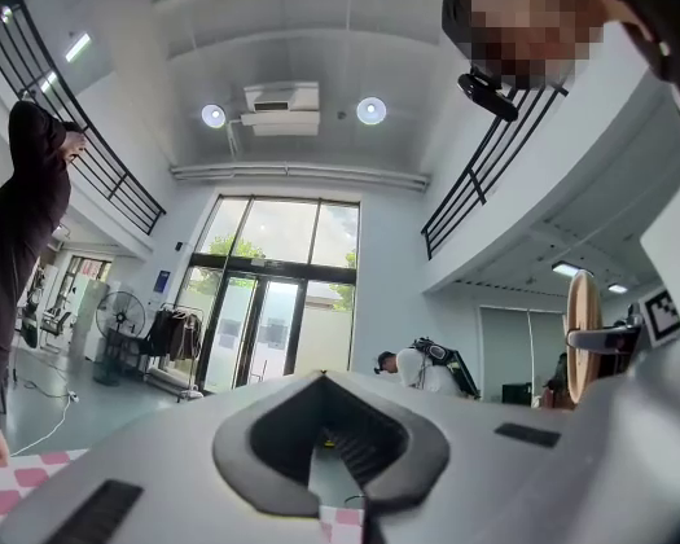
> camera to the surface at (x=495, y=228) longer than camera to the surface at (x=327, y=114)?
no
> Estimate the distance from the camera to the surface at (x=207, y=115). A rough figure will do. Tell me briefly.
Roughly 2.7 m.
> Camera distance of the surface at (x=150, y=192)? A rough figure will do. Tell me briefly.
The surface at (x=150, y=192) sits about 3.2 m away.
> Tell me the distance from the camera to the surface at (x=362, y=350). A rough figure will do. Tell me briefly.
Estimated at 2.9 m.
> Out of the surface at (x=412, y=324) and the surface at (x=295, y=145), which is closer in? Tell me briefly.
Closer: the surface at (x=412, y=324)
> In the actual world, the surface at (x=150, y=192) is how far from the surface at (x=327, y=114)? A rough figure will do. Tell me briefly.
roughly 4.4 m
